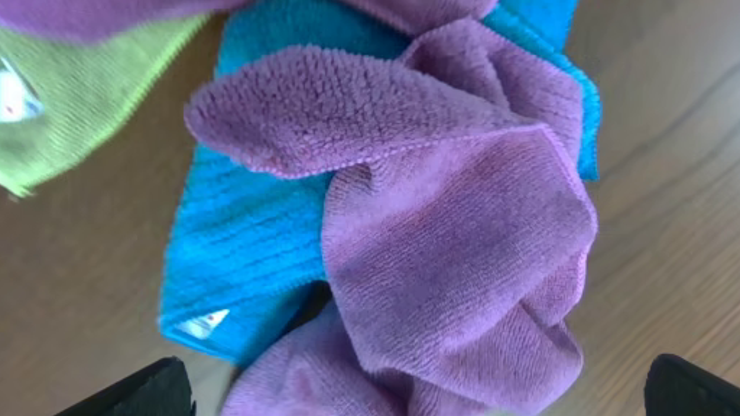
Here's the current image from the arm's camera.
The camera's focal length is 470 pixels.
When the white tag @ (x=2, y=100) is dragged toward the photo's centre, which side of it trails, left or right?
left
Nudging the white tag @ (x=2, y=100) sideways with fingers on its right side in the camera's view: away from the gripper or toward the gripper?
away from the gripper
